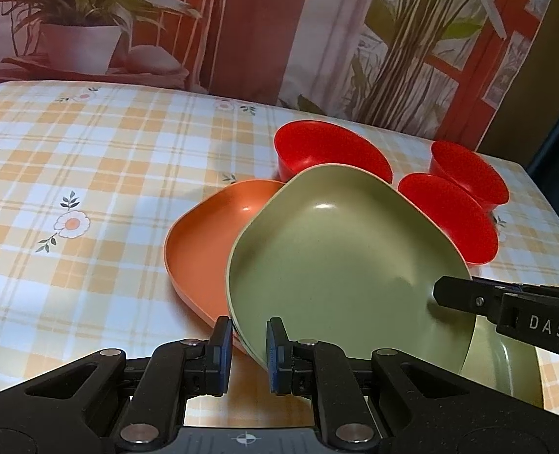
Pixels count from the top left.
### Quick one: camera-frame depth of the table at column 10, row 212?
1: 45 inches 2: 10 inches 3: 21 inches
2: 10 inches

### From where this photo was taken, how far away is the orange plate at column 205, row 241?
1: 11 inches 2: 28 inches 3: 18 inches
1: 11 inches

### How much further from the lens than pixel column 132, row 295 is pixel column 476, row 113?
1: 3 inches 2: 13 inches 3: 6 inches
2: 13 inches

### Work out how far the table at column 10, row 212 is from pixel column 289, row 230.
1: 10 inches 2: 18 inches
1: 10 inches

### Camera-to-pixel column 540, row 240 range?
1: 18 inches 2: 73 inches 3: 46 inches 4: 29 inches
1: 18 inches

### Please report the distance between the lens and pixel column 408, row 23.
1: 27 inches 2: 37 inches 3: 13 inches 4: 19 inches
4: 19 inches

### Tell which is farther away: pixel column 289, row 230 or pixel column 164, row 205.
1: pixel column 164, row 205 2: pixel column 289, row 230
1: pixel column 164, row 205

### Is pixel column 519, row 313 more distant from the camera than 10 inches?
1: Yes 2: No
2: No

